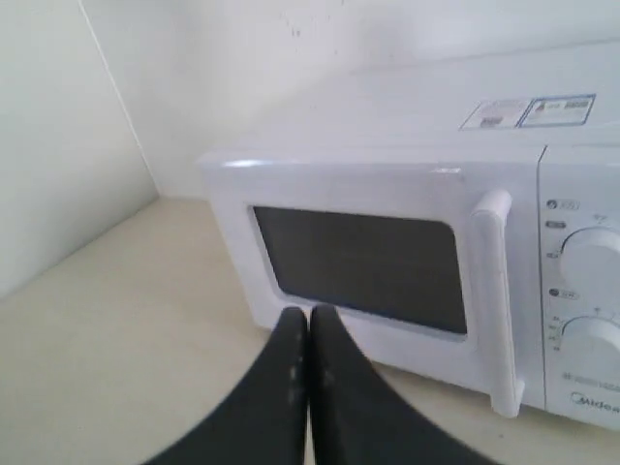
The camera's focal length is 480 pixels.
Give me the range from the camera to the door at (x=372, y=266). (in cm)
The depth is 47.0 cm.
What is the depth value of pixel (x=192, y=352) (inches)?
Around 26.0 in.
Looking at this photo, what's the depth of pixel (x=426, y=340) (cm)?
Around 46.6 cm.
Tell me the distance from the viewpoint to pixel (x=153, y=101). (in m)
Estimated at 1.081 m.
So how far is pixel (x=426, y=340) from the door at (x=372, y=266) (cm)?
Around 8.8 cm.
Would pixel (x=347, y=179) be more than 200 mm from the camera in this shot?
Yes.
